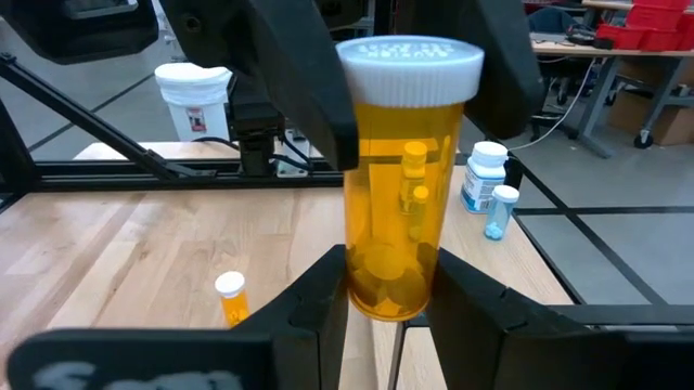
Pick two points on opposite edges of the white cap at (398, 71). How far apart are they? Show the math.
True span ≈ 2.3 cm
Endpoints: (345, 71), (480, 71)
Span in pixels = 480 - 345 = 135 px
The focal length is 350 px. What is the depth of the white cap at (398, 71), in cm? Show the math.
Depth = focal length × true span / span in pixels = 350 × 2.3 / 135 = 6.0 cm
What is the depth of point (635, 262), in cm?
166.6
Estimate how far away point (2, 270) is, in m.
0.410
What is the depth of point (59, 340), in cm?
3.4
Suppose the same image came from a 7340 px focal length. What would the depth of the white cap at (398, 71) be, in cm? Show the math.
Depth = focal length × true span / span in pixels = 7340 × 2.3 / 135 = 125.1 cm
